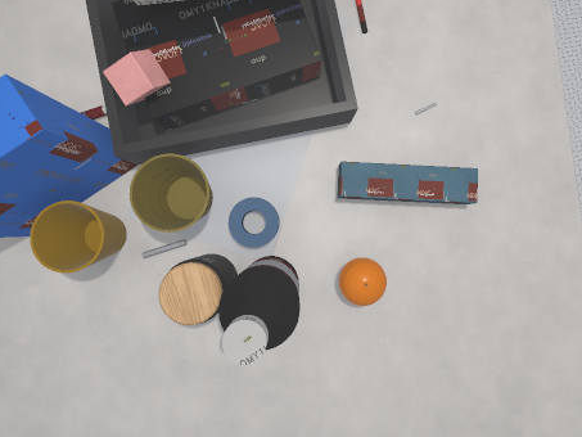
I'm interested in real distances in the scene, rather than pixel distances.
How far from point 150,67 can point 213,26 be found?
0.10 meters

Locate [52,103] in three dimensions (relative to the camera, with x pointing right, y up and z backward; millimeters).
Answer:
(-240, 116, -448)

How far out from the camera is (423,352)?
0.60 m

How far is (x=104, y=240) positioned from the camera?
1.676 ft

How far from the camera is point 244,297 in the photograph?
1.224ft

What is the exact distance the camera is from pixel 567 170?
0.60 metres

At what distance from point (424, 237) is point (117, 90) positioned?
434 mm

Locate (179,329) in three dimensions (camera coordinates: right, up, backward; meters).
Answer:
(-0.150, -0.149, -0.602)

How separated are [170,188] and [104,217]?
0.10 m

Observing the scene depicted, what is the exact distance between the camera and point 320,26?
604 mm

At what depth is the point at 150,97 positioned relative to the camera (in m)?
0.54

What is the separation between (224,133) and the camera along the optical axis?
530 mm

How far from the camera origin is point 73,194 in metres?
0.56

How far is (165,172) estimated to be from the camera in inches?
22.02

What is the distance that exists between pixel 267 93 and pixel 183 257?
252 millimetres

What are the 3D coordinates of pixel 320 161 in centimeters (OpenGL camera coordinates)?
(4.1, 8.0, -60.3)
